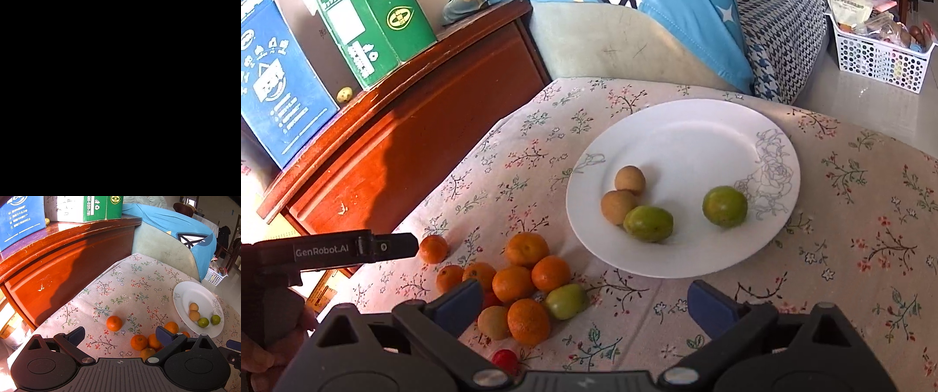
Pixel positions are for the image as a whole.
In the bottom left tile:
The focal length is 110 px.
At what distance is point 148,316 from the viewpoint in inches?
10.09

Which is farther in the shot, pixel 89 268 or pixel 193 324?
pixel 89 268

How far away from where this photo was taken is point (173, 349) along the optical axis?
69mm

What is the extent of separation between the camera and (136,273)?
13.91 inches

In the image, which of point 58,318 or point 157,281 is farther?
point 157,281

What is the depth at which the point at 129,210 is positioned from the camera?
34.1 centimetres

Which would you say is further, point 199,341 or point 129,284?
point 129,284

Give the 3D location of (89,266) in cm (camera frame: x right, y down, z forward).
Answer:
(-8.2, -9.1, 28.3)

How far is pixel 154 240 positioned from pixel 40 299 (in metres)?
0.415

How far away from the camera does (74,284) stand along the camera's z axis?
0.266 meters

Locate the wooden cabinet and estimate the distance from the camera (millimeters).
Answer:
[60,264], 201 millimeters

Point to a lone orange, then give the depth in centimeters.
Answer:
(114, 323), 21.3 centimeters

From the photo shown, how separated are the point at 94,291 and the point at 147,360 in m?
0.251

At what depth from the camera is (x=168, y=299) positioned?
296 mm

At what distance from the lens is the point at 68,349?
0.225 ft

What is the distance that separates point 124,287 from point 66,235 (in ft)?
0.666

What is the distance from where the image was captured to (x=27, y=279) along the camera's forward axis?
14.8cm

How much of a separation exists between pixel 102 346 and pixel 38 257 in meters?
0.202

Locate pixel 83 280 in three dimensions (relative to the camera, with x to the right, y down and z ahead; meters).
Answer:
(-0.100, -0.054, 0.289)
